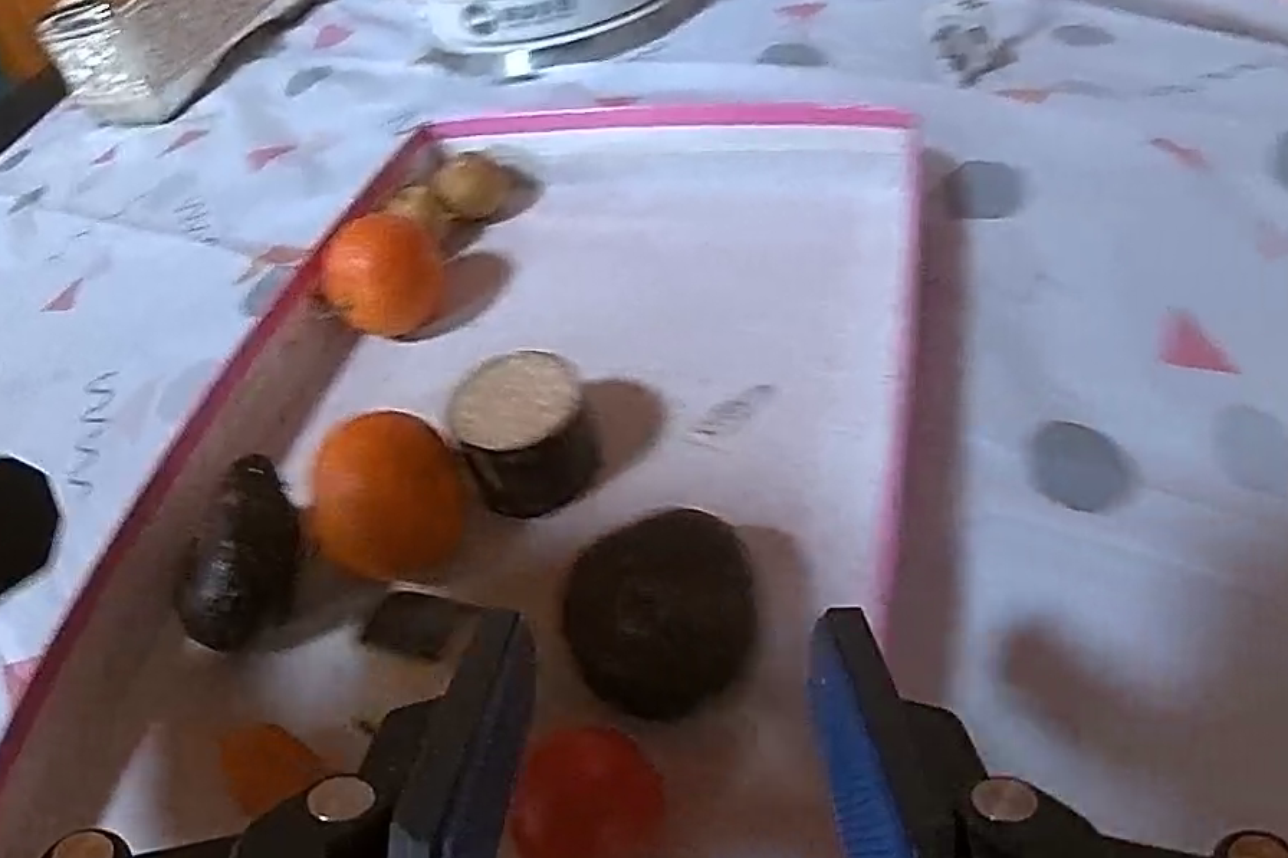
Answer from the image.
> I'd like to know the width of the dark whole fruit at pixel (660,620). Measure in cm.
3.9
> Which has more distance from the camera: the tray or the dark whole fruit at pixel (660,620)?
tray
